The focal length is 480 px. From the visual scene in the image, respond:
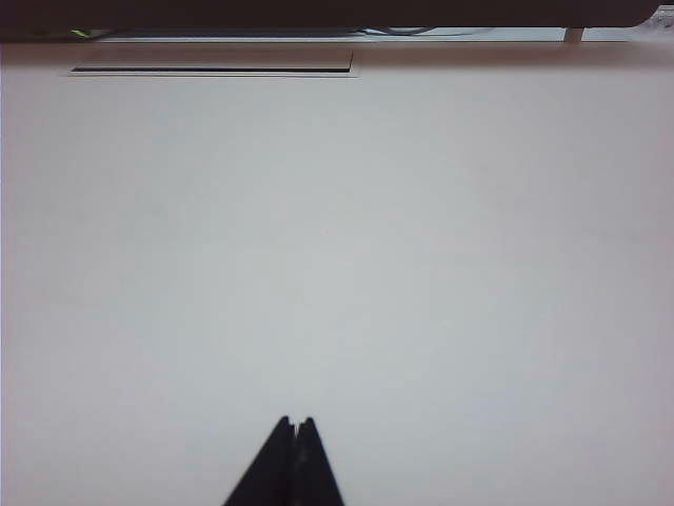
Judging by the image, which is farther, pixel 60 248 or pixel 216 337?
pixel 60 248

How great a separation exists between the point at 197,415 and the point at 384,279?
134 mm

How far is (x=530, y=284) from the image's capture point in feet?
0.964

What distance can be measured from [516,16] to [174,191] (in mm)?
548

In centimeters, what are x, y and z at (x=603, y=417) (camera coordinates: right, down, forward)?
(12.0, 7.6, 22.1)

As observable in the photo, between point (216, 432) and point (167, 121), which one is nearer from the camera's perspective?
point (216, 432)

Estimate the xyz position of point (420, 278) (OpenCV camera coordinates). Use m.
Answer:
(0.049, 0.017, 0.300)

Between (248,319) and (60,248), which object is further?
(60,248)

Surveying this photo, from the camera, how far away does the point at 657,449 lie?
20.8cm

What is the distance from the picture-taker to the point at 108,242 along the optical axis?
0.337 meters

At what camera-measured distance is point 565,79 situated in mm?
571

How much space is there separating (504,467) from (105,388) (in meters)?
0.192

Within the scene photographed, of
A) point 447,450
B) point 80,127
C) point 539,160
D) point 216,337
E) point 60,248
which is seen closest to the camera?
point 447,450

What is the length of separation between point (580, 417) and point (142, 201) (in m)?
0.331

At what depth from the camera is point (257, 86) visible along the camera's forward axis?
22.68 inches

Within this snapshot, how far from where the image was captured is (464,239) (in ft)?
1.084

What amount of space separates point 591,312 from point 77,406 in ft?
0.905

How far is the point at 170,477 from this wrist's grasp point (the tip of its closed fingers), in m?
0.139

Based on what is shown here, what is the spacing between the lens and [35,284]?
30.5cm

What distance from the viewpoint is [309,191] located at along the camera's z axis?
1.268 ft

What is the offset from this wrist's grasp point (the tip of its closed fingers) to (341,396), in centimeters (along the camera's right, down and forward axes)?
(0.8, 3.4, 13.8)

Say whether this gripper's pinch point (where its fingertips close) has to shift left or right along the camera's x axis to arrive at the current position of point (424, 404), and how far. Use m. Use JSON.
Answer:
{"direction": "right", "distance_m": 0.048}

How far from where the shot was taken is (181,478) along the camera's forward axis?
203 millimetres

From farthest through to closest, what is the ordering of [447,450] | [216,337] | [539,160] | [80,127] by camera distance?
[80,127]
[539,160]
[216,337]
[447,450]

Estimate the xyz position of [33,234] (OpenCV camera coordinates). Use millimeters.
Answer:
(-224, -12, 348)

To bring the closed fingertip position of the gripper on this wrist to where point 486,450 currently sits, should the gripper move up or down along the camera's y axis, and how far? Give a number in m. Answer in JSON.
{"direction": "down", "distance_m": 0.050}
